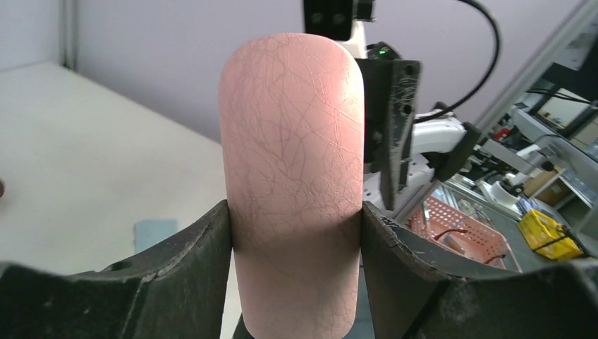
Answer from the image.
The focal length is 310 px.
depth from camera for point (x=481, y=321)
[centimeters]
5.3 cm
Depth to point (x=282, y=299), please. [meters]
0.129 m
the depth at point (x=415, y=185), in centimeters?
56.8 cm
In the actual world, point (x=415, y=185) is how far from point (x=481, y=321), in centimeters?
54.6 cm
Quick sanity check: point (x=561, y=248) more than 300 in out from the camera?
no
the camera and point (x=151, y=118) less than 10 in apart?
no
